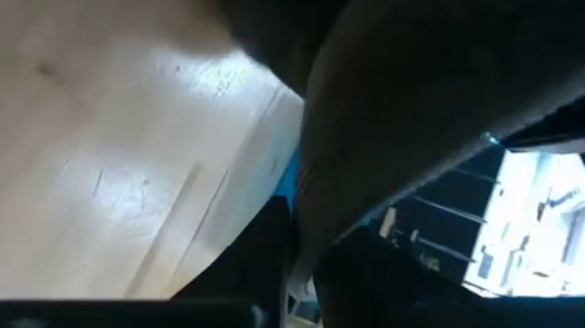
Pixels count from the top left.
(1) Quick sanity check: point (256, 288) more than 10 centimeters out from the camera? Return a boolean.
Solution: False
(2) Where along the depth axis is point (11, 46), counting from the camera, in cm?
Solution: About 12.0 centimeters
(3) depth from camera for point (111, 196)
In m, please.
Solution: About 0.187 meters
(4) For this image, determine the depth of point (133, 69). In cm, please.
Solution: About 17.2 centimeters
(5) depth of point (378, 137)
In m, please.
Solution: About 0.075 meters
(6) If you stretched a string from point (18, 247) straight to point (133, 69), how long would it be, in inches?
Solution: About 3.3 inches
